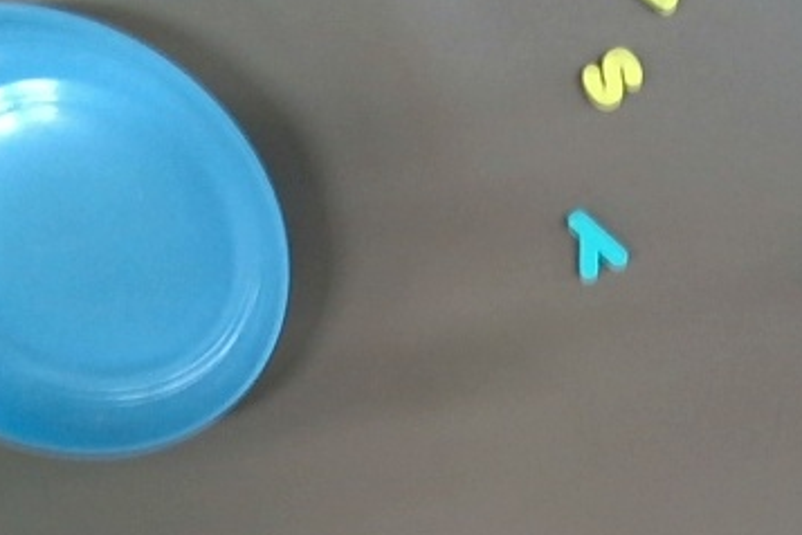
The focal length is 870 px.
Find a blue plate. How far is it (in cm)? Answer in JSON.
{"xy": [43, 225], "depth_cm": 38.4}
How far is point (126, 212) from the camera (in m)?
0.39
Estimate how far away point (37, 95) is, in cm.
36.0
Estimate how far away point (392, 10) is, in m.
0.36
